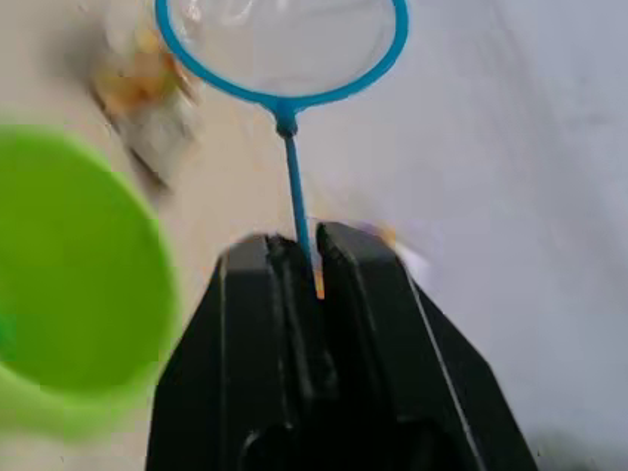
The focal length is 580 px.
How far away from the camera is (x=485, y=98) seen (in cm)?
64.2

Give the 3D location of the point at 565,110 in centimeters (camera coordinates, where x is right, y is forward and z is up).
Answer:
(25.8, 62.7, 13.0)

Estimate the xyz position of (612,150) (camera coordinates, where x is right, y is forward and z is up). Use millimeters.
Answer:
(303, 623, 87)

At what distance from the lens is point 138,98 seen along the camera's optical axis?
1.316ft

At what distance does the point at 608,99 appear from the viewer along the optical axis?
60.2 centimetres

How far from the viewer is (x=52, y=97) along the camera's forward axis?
353 millimetres

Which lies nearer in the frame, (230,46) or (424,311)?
(424,311)

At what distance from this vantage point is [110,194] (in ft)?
0.76

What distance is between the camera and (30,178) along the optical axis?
216 millimetres

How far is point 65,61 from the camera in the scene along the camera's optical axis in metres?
0.38

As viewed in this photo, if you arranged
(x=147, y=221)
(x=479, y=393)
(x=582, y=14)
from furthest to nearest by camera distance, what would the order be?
(x=582, y=14) > (x=147, y=221) > (x=479, y=393)

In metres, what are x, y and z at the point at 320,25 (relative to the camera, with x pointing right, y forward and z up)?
(0.002, 0.174, 0.062)

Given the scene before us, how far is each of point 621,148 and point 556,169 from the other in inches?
2.47

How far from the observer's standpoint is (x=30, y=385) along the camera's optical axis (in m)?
0.17

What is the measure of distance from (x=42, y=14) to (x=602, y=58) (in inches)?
19.88

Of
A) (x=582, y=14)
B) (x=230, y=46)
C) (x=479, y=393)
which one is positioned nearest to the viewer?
(x=479, y=393)

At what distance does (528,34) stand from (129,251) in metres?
0.52

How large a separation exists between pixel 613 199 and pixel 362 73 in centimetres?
56.2

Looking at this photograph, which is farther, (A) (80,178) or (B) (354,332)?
(A) (80,178)

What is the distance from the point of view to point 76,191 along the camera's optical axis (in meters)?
0.23

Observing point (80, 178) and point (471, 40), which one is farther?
point (471, 40)
